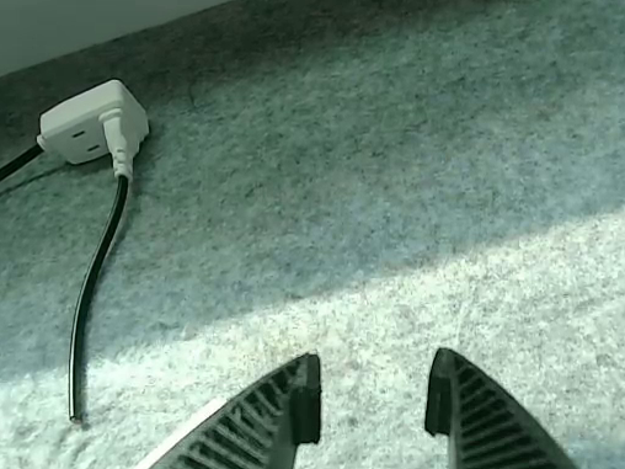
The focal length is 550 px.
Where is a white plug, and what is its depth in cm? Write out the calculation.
Pixel: (99, 122)
Endpoints: (49, 109), (145, 135)
Size in the image = √((145 − 49)² + (135 − 109)²) = 99 px
True size ≈ 5.4 cm
Depth = focal length × true size ÷ size in the image = 550 × 5.4 ÷ 99 = 30.0 cm
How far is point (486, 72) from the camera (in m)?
0.260
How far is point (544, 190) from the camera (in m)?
0.214
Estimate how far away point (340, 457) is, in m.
0.172
